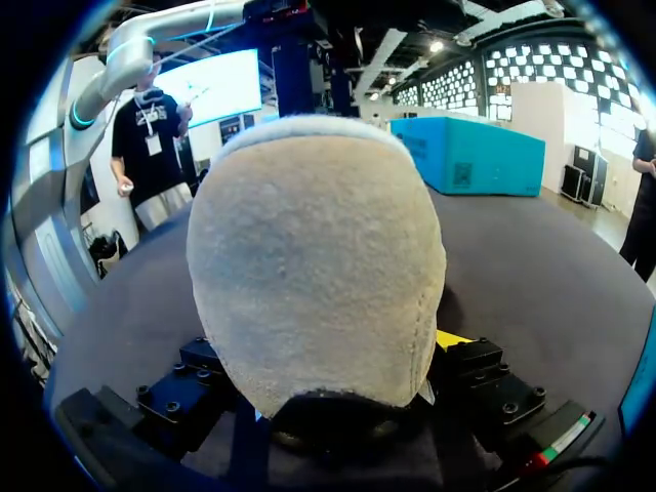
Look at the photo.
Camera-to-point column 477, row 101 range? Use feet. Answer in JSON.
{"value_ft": 11.7}
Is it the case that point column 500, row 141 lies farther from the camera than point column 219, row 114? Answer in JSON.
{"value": false}
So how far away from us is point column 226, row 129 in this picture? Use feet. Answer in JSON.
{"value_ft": 11.7}
